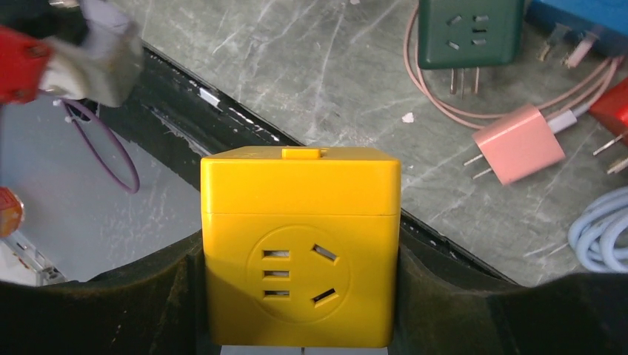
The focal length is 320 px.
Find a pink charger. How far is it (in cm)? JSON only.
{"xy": [518, 144], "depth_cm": 21.3}
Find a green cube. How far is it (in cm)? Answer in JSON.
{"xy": [466, 34], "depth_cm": 18.8}
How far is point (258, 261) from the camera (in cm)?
9.4
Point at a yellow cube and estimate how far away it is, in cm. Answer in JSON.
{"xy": [300, 222], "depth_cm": 9.2}
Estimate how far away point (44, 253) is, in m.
0.63
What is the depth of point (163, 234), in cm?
45.0
